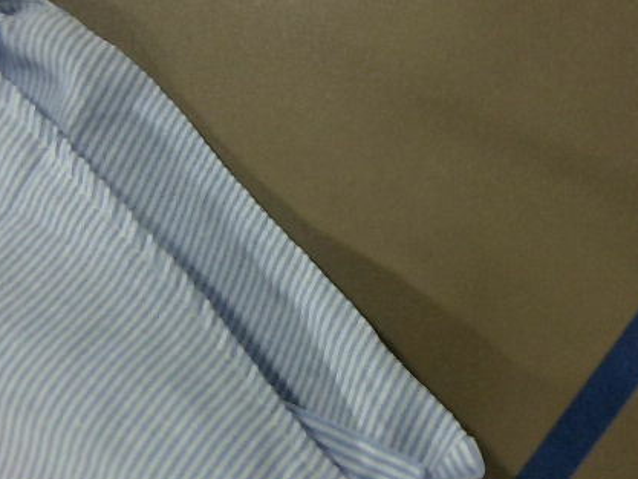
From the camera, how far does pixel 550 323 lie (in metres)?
0.17

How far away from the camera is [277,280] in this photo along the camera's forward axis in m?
0.19

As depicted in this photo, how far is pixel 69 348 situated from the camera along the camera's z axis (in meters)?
0.19

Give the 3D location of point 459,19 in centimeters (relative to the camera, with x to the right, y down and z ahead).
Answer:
(3.5, -5.5, 17.2)

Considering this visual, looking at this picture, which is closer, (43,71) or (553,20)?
(553,20)

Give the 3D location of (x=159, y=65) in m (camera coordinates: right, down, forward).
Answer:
(-0.043, -0.047, 0.192)

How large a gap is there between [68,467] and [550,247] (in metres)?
0.13

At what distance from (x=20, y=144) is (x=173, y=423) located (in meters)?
0.08

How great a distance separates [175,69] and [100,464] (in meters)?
0.10

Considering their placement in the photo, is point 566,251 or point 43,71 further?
point 43,71

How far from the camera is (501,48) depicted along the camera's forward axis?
170 millimetres

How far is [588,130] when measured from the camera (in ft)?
0.54

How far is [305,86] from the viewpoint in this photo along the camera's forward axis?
182mm

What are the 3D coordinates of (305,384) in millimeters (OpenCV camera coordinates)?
(-3, 36, 180)

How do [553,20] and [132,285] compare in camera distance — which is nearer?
[553,20]

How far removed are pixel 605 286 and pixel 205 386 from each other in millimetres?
99

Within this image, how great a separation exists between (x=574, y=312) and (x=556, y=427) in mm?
29

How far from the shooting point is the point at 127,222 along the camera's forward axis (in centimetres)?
18.8

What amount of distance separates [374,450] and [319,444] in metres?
0.01

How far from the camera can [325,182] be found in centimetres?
18.1

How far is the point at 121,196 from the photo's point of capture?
7.60 inches
